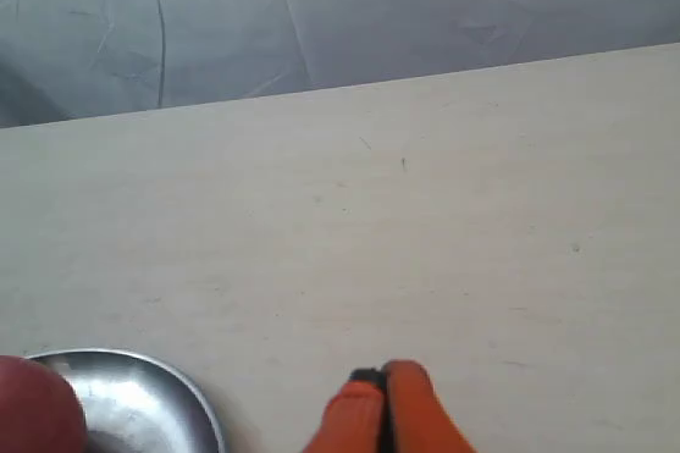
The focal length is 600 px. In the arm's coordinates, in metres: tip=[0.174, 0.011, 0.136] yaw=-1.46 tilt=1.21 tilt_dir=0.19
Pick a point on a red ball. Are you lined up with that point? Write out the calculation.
Red ball: at (31, 430)
Spot straight below the gripper: below the picture
Gap right in the picture: about -0.193 m
Gap up in the picture: about 0.091 m
Picture right, in the arm's axes = (cos(yaw), sin(yaw)) = (cos(-1.46), sin(-1.46)) = (0.111, -0.994)
Picture up, in the arm's axes = (-sin(yaw), cos(yaw)) = (0.994, 0.111)
Move = gap right * picture right + gap up * picture up = -0.193 * (0.111, -0.994) + 0.091 * (0.994, 0.111) = (0.069, 0.202) m
New position = tip + move = (0.174, 0.011) + (0.069, 0.202) = (0.243, 0.213) m
Distance to move = sqrt(0.069^2 + 0.202^2) = 0.213 m
Lined up (within 0.02 m)? 0.213 >= 0.02, so no
